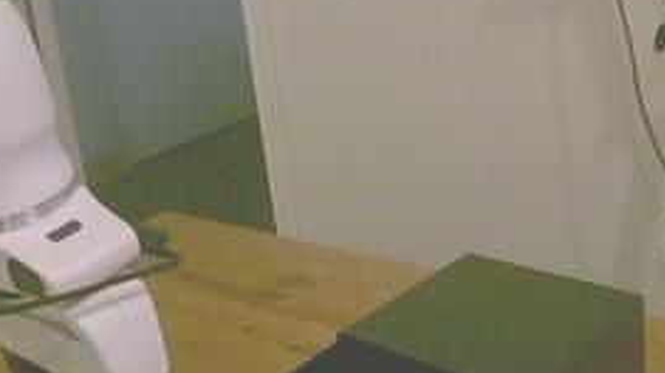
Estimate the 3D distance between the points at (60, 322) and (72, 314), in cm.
4.5
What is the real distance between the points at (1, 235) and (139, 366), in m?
0.11
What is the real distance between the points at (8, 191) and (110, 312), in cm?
9.1
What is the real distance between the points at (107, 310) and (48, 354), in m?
0.09
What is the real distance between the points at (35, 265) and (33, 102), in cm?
9.3
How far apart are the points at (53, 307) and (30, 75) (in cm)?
13.4
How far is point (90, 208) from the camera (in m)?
0.59
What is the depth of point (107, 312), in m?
0.56
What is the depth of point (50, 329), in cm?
59.8
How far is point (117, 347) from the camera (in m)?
0.56
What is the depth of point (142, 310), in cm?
56.9
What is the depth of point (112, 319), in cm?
55.5
